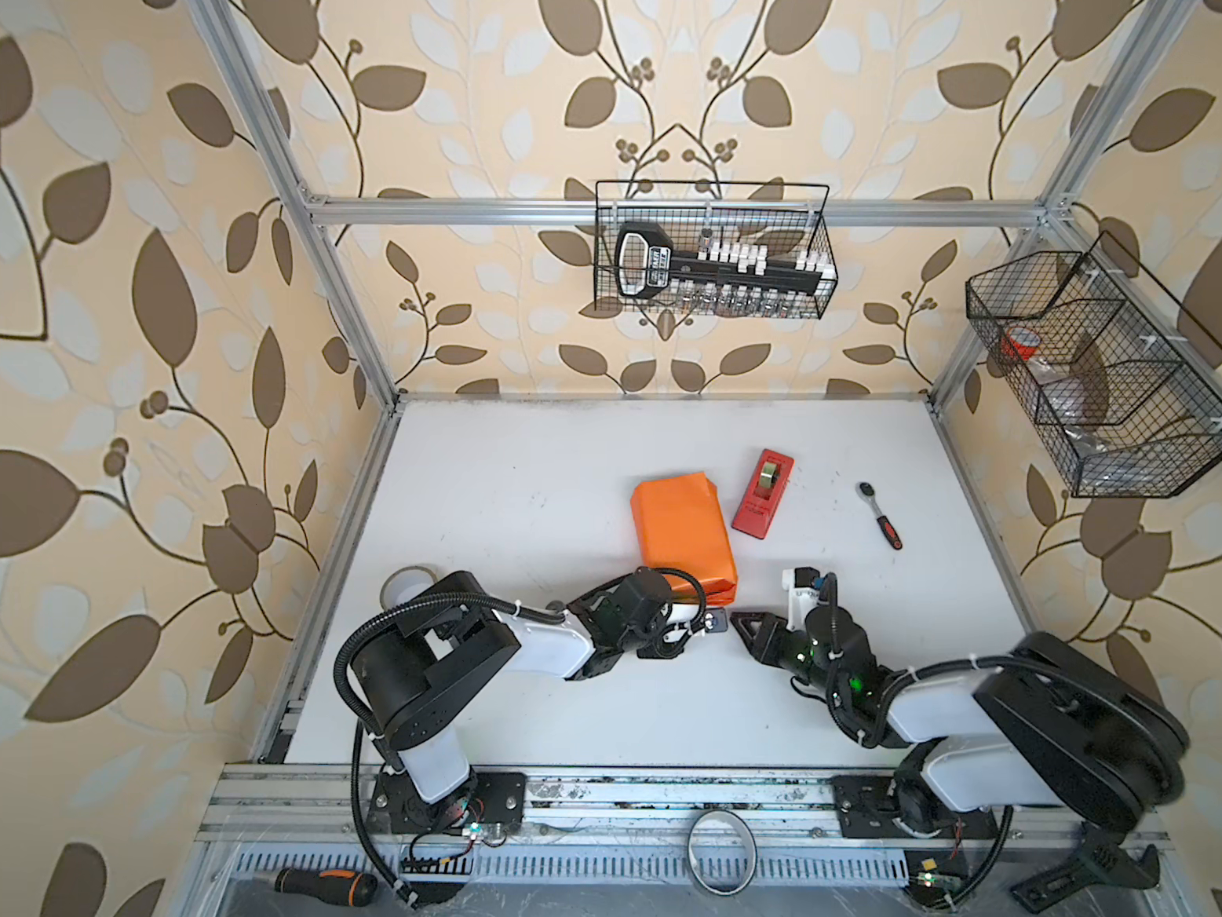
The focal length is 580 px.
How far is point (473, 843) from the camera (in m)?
0.73
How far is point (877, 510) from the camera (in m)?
1.04
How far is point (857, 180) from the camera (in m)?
0.91
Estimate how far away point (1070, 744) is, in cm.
43.9
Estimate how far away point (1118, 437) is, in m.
0.76
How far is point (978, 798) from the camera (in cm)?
58.6
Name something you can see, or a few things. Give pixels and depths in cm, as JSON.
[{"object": "ratchet wrench red handle", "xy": [866, 489], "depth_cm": 106.1}, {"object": "socket set black rail", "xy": [723, 276], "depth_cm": 86.0}, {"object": "metal ring", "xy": [721, 845], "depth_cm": 72.9}]
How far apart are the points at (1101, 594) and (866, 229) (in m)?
0.67
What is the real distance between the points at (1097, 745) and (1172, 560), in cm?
45.6
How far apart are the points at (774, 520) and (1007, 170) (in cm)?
65.7
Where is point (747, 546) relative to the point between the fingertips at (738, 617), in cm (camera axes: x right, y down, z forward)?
3.9, -8.9, 12.5
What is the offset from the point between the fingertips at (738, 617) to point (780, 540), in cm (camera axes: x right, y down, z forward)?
9.6, -10.1, 12.0
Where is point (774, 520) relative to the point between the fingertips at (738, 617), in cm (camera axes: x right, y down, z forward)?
9.2, -13.4, 14.9
